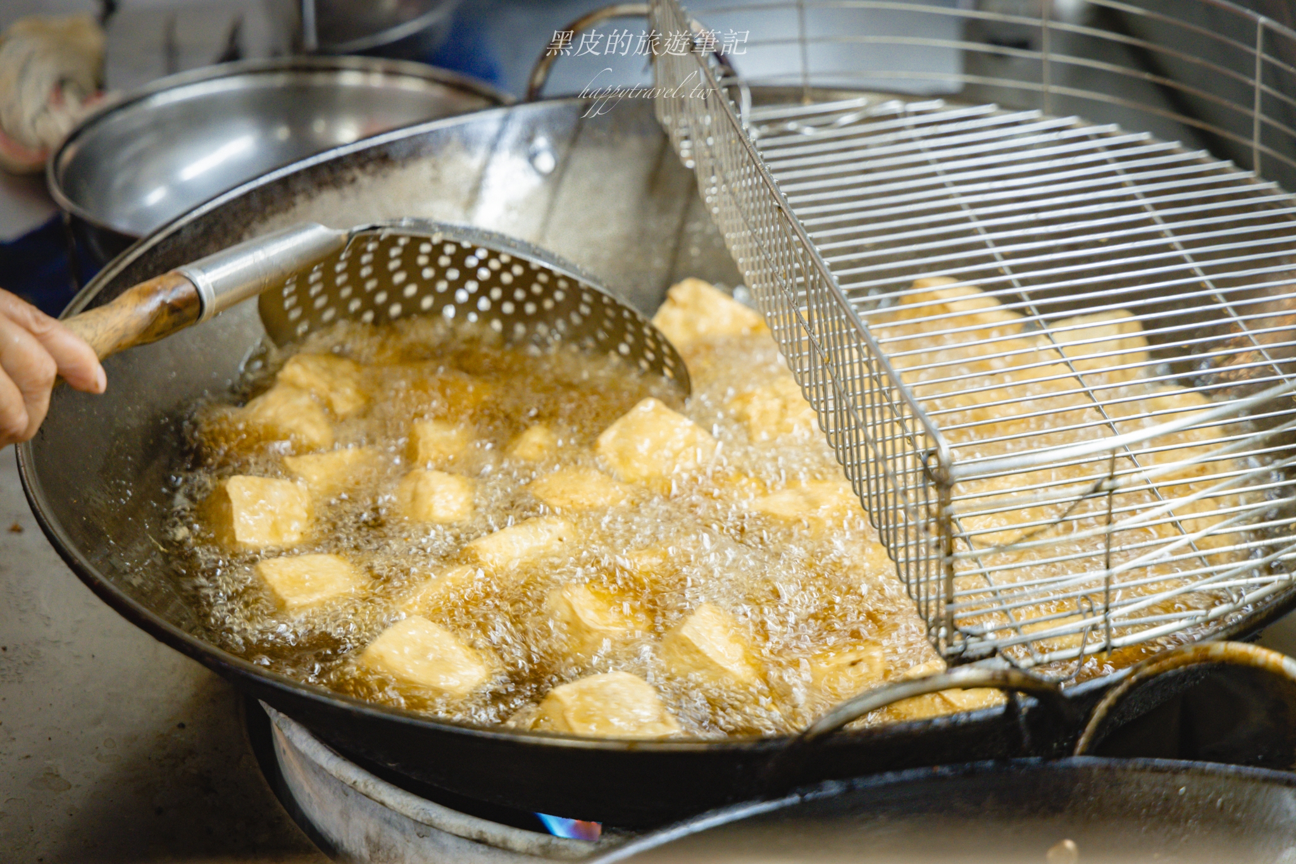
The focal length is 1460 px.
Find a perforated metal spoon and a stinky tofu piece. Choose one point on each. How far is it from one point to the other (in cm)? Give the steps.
Perforated metal spoon: pixel (386, 292), depth ~ 84.3 cm
Stinky tofu piece: pixel (607, 707), depth ~ 62.1 cm
Offset in the image plane ~ 23.9 cm
Depth offset = 84.3 - 62.1 = 22.2 cm
Straight-line distance = sqrt(offset in the image plane**2 + depth offset**2) = sqrt(23.9**2 + 22.2**2) = 32.6 cm
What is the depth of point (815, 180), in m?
0.873
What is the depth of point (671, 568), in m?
0.708
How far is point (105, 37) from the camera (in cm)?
126.2
